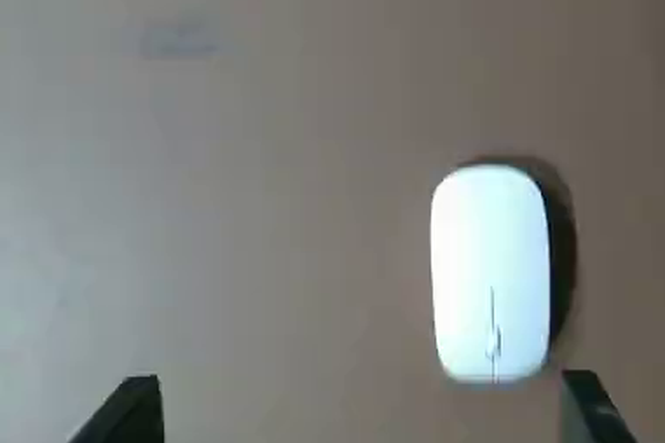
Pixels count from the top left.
Question: Give me the width of the mouse, please.
Answer: roughly 58 mm

Question: Longest visible extent of the mouse?
Answer: roughly 113 mm

